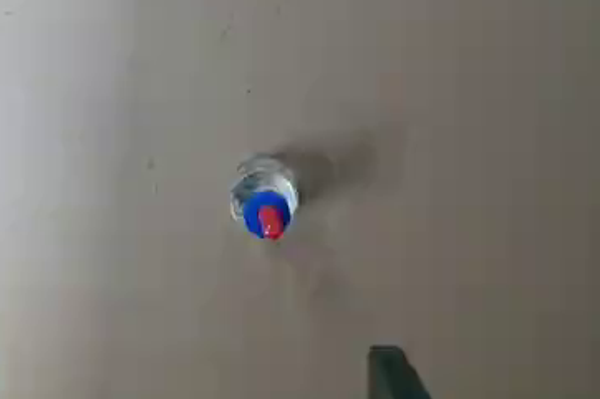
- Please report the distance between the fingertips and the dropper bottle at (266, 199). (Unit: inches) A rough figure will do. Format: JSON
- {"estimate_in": 13}
